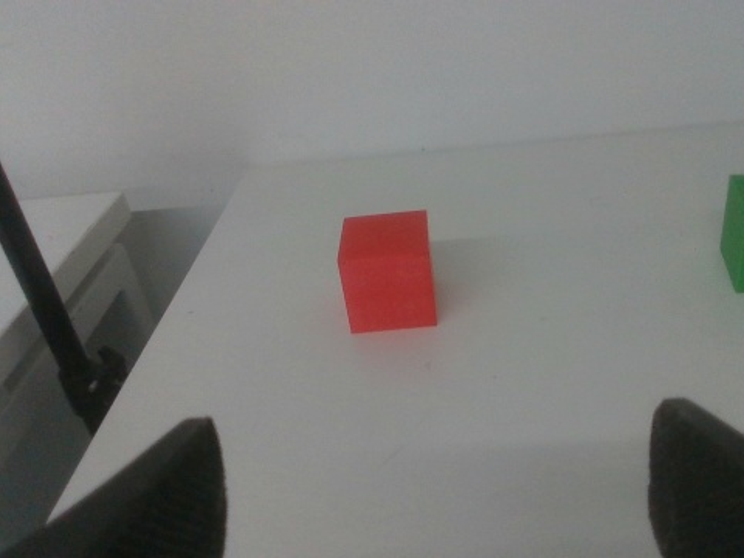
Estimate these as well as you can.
depth at the thin black rod at [10, 233]: 42.5 cm
estimated 3D distance, the red cube at [391, 270] to the thin black rod at [10, 233]: 23.4 cm
the red cube at [391, 270] real width: 5.3 cm
